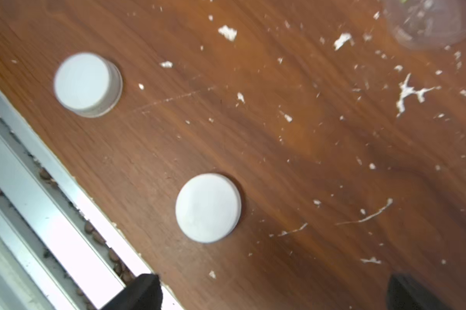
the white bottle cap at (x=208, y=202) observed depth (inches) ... 7
